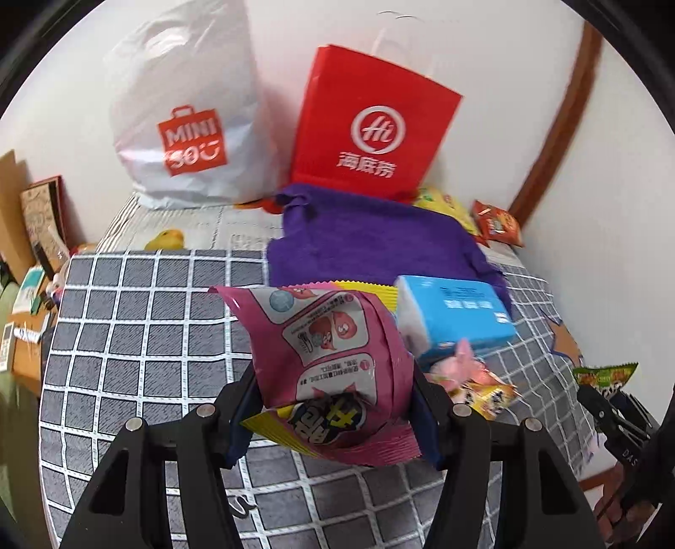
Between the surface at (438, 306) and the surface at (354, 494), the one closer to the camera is the surface at (354, 494).
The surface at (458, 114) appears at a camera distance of 42.9 cm.
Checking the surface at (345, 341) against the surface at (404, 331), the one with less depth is the surface at (345, 341).
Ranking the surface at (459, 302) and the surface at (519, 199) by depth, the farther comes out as the surface at (519, 199).
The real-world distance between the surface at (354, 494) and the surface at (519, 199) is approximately 86.3 cm.
